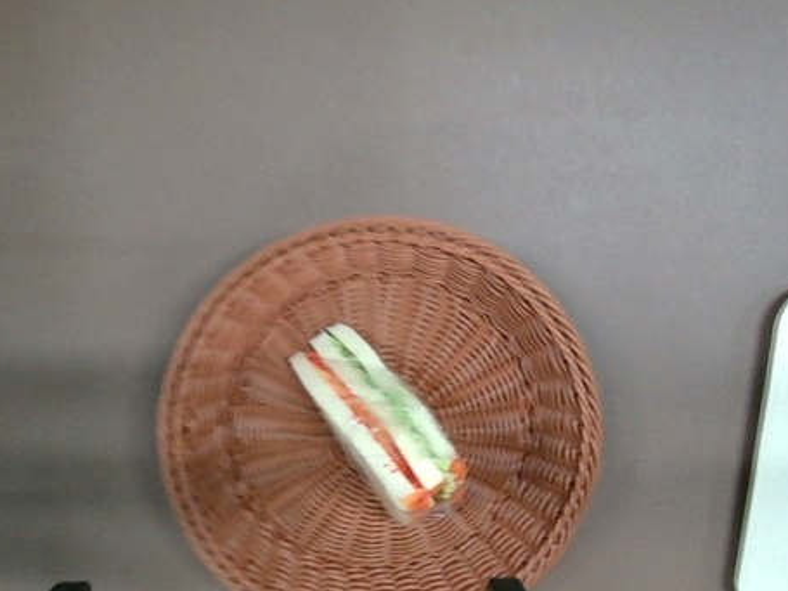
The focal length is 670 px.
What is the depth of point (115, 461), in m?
0.50
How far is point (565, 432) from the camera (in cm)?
46.2
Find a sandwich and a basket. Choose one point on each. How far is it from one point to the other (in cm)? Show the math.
Sandwich: at (380, 422), depth ≈ 39.6 cm
Basket: at (248, 494), depth ≈ 49.2 cm
Offset in the image plane ≈ 11.4 cm
Depth offset = 49.2 - 39.6 = 9.6 cm
Straight-line distance = √(offset in the image plane² + depth offset²) = √(11.4² + 9.6²) = 14.9 cm
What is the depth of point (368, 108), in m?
0.46
